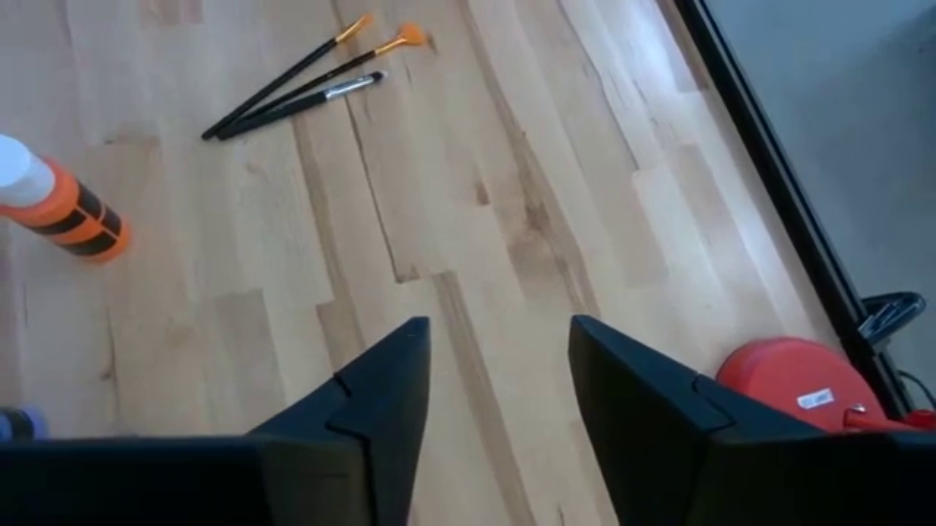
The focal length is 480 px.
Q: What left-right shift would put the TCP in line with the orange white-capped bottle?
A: left: 21.4 cm
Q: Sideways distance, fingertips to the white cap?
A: left: 21.0 cm
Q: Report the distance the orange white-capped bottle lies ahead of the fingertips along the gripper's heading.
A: about 12.8 cm
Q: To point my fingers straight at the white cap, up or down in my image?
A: up
